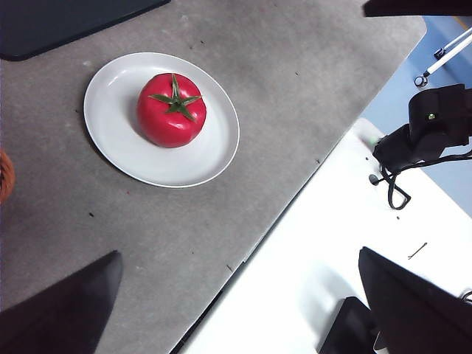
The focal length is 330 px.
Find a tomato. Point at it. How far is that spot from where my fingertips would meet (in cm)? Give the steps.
Where the fingertips would meet: pixel (244, 257), depth ≈ 12.3 cm
Tomato: pixel (171, 110), depth ≈ 35.5 cm
Forward = object depth - fingertip depth = 35.5 - 12.3 = 23.2 cm
Right of the fingertips ≈ -7.5 cm
Down from the fingertips ≈ -10.1 cm
Straight-line distance = √(forward² + right² + down²) = √(23.2² + (-7.5)² + (-10.1)²) = 26.4 cm
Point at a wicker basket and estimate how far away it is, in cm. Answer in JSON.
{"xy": [7, 172], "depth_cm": 27.0}
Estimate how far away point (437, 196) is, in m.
0.595
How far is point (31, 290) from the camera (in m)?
0.297
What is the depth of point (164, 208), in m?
0.378
